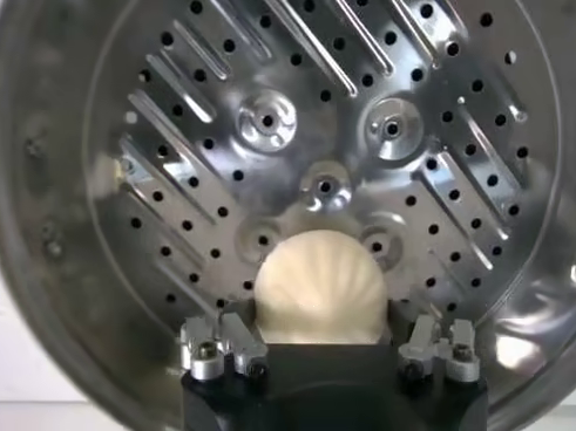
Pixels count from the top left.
Query: distance the perforated tray @ (427, 176) and point (38, 211)
a) 14.1 centimeters
b) 21.2 centimeters
Result: b
Query: Please tell me whether the perforated tray @ (427, 176) or point (563, 343) is farther from the camera.
a) the perforated tray @ (427, 176)
b) point (563, 343)
Result: a
Query: Which has more distance from the camera: point (53, 62) or point (149, 337)?
a) point (53, 62)
b) point (149, 337)
Result: b
Query: Is point (261, 373) nearer to the camera than point (153, 65), or the other way round?
a) point (261, 373)
b) point (153, 65)
Result: a
Query: How far is point (97, 62) from where the picture was taken?
a) 40.2 centimeters
b) 20.3 centimeters
Result: b
